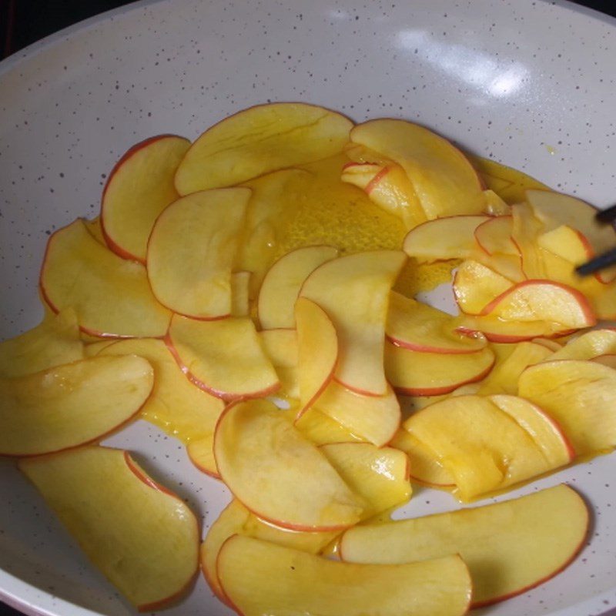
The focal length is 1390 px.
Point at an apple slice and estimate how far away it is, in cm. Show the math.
Position in the image: (485, 540)
Opposite edges: (339, 549), (587, 535)
Size in the image = √((587 - 339)² + (549 - 535)²) = 248 px
Real size ≈ 6.6 cm
Depth = focal length × real size / size in the image = 1390 × 6.6 / 248 = 37.0 cm
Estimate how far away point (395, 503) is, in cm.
38.3
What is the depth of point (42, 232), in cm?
43.9
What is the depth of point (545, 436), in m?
0.384
